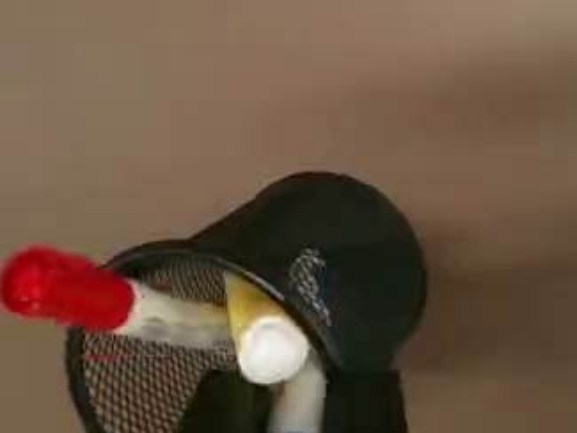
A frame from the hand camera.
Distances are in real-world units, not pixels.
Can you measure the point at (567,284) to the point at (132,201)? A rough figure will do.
Roughly 18 cm
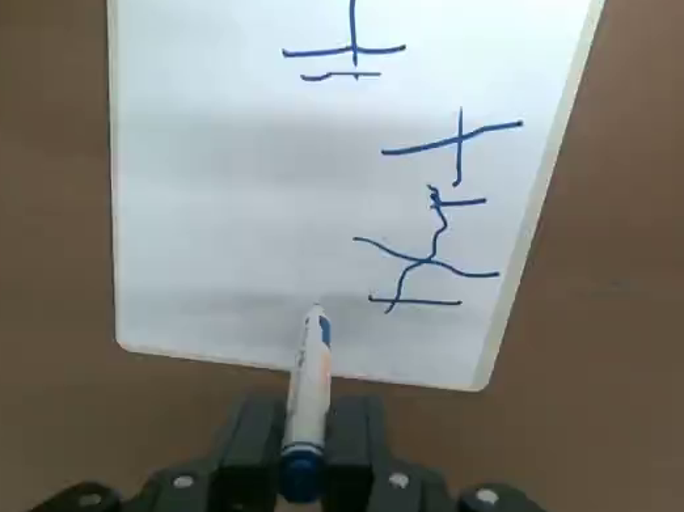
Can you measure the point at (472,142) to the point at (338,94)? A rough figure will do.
Roughly 7 cm
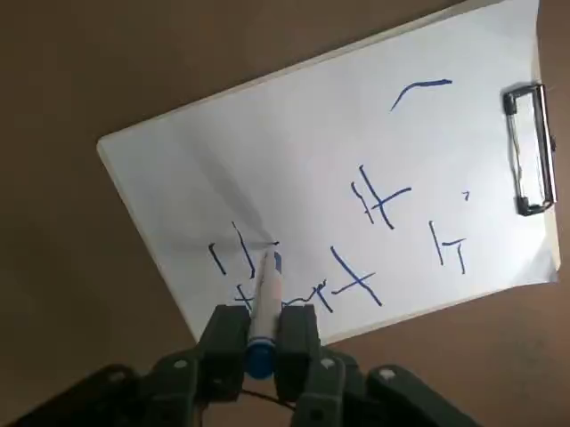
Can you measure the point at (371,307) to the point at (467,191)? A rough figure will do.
Roughly 12 cm
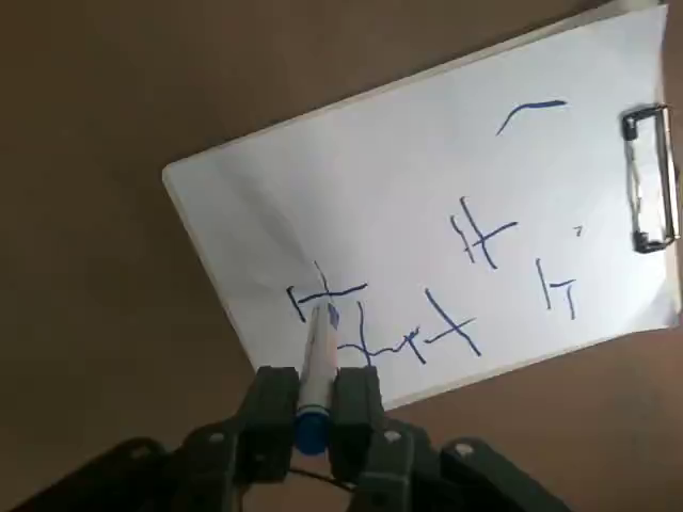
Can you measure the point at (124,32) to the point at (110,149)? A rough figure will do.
Roughly 7 cm
